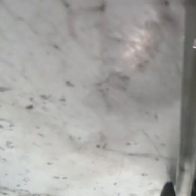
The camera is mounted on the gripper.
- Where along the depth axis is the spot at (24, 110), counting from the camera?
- 96 millimetres.
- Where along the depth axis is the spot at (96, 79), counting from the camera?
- 69 millimetres.
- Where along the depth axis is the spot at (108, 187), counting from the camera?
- 124 millimetres.
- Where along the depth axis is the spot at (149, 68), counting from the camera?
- 58 millimetres.
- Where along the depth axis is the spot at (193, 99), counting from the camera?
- 60 millimetres.
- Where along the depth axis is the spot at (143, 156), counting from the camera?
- 91 millimetres.
